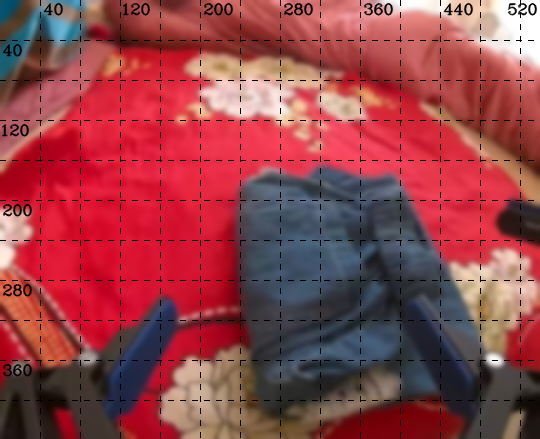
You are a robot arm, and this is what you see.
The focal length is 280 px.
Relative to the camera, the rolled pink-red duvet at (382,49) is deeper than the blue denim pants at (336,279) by 0.42 metres.
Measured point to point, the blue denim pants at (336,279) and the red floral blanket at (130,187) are 0.22 metres apart.
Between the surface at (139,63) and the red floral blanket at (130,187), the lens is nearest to the red floral blanket at (130,187).
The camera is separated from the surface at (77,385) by 0.05 metres.
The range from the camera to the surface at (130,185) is 0.26 metres.
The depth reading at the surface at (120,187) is 0.26 metres.
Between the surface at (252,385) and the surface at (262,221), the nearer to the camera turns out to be the surface at (252,385).
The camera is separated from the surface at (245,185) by 0.24 metres.
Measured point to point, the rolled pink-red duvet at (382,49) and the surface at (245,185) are 0.61 metres apart.
